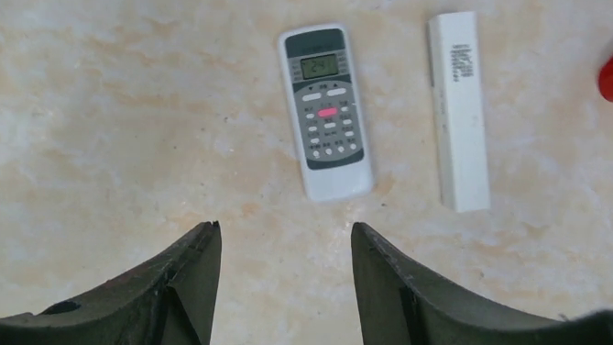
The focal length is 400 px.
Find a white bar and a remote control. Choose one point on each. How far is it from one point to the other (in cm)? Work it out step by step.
White bar: pixel (457, 110), depth ≈ 30.0 cm
Remote control: pixel (326, 112), depth ≈ 30.0 cm
Difference in the image plane ≈ 10.0 cm
Depth difference = 30.0 - 30.0 = 0.0 cm
Straight-line distance = sqrt(difference in the image plane^2 + depth difference^2) = sqrt(10.0^2 + 0.0^2) = 10.0 cm
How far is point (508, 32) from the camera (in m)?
0.323
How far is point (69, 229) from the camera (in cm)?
31.0
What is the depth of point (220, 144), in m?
0.313
